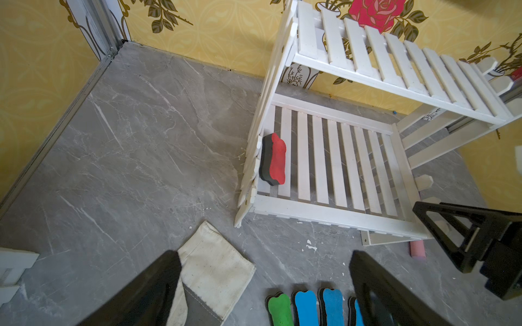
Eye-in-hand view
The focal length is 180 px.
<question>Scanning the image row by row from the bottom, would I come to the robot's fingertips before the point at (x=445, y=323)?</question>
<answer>no</answer>
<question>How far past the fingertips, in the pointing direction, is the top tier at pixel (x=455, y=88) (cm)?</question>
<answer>14.8</answer>
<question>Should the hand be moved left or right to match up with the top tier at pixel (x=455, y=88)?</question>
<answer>right</answer>
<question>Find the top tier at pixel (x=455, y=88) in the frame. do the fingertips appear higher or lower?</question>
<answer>lower</answer>
